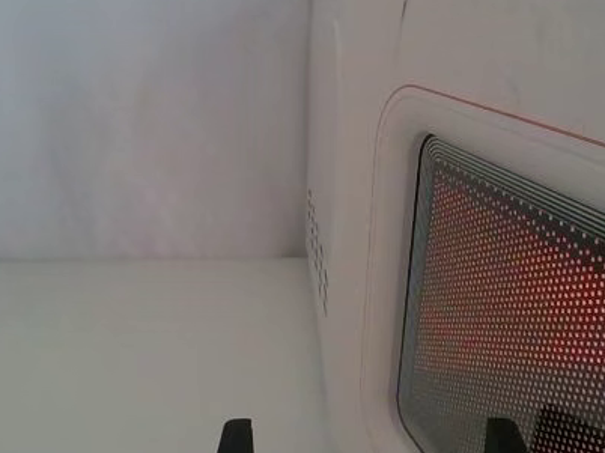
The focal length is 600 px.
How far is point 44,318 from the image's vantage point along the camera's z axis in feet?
1.547

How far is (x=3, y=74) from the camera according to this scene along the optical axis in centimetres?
50.5

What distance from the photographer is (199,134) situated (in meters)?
0.536

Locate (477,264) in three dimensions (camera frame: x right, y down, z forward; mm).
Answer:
(58, 12, 195)

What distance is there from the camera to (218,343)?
0.449 m

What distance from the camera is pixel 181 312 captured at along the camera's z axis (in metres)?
0.488

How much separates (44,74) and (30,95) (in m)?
0.022

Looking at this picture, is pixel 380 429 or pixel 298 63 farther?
pixel 298 63

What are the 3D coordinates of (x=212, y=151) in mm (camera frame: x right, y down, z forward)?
(-80, -67, 542)

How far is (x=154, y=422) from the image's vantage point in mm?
370

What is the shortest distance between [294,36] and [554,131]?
399 millimetres

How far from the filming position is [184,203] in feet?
1.833

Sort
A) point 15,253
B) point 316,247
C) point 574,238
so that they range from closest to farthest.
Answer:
point 574,238 → point 316,247 → point 15,253

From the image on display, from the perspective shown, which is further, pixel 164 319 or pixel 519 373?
pixel 164 319

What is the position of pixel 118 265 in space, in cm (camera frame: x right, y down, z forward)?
(-16.9, 3.6, 55.8)

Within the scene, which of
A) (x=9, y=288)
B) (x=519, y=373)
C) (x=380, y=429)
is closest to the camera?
(x=519, y=373)

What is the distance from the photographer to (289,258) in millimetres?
584

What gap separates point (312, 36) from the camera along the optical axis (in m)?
0.484

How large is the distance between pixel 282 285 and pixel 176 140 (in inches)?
6.23

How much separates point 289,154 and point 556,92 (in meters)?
0.418

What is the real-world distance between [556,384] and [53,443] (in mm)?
297

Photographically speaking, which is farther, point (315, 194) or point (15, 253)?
point (15, 253)

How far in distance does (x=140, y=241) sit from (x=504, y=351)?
0.441 m
